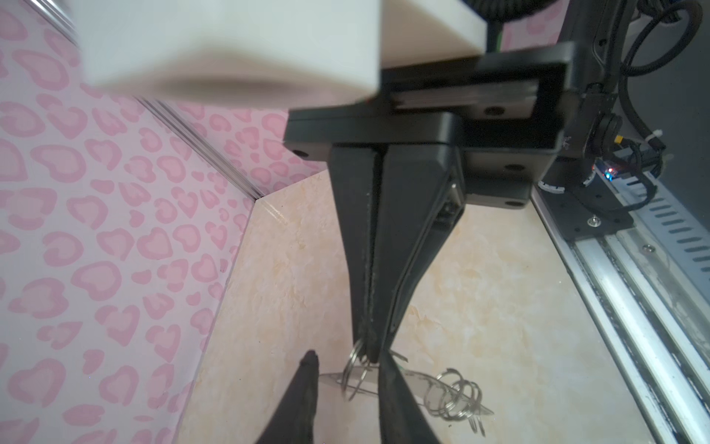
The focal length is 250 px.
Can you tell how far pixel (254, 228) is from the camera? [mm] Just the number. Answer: 766
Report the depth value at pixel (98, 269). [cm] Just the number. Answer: 48.4
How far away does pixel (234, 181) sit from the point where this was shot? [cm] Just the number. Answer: 82.4
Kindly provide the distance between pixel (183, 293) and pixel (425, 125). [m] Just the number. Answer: 0.705
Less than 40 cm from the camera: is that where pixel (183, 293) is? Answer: No
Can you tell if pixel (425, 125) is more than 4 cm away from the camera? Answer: Yes
